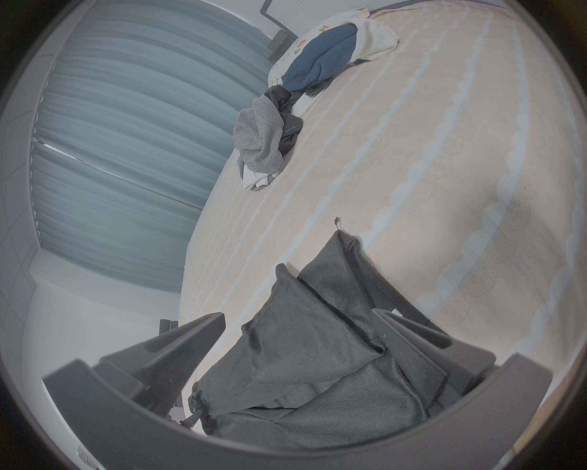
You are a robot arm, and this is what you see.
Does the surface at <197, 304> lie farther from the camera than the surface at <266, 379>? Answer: Yes
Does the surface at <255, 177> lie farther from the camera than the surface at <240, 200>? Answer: No
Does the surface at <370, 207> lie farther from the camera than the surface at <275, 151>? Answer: No
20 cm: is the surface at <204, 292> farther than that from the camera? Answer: Yes
